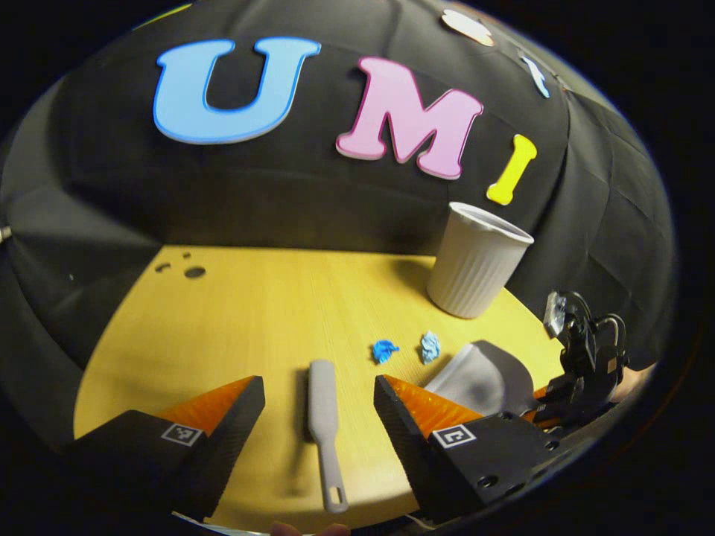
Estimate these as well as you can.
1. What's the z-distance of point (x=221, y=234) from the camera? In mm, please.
546 mm
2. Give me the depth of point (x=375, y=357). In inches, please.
14.9 in
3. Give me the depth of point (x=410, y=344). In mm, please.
438 mm
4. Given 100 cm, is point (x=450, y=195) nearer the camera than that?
Yes
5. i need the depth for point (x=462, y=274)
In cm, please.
51.8 cm
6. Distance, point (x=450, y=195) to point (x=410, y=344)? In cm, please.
49.4 cm
